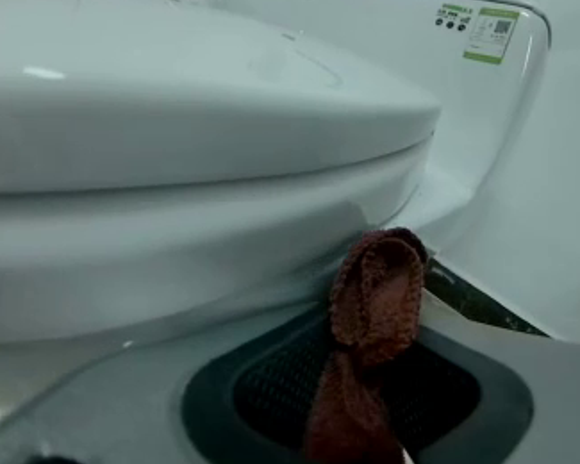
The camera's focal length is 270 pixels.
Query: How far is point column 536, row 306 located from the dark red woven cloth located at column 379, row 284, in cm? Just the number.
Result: 71.3
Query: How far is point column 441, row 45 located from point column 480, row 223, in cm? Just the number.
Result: 47.5
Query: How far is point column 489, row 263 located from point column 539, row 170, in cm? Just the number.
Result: 26.0
